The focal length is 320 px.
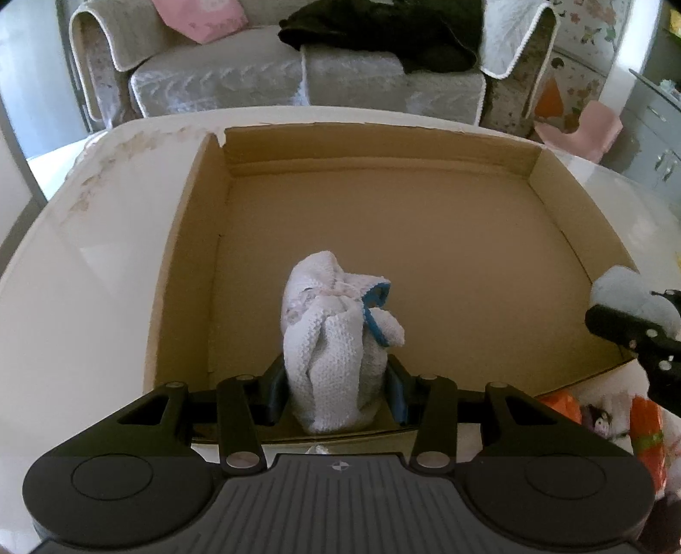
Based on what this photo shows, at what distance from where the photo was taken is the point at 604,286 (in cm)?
13.8

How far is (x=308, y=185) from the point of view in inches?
10.20

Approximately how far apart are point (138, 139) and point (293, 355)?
1.239 feet

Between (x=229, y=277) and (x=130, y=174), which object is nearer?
(x=229, y=277)

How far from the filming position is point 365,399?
12.2 centimetres

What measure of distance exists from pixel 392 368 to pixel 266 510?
0.084m

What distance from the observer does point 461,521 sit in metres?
0.040

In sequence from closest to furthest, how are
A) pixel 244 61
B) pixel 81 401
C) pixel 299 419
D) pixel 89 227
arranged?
pixel 299 419 < pixel 81 401 < pixel 89 227 < pixel 244 61

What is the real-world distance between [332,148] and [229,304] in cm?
15.7

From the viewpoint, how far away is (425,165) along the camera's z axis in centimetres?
28.2

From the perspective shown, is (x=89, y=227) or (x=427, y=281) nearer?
(x=427, y=281)

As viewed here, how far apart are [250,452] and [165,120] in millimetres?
443

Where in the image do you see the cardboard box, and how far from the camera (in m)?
(427, 170), 0.284 m

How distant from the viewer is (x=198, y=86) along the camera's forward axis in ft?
2.698

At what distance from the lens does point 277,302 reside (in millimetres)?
193

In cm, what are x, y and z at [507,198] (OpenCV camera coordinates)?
(16.0, -7.6, 27.3)

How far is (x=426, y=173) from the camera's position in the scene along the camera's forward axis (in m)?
0.282

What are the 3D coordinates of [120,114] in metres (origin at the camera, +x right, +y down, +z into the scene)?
(-0.810, -0.611, 0.872)
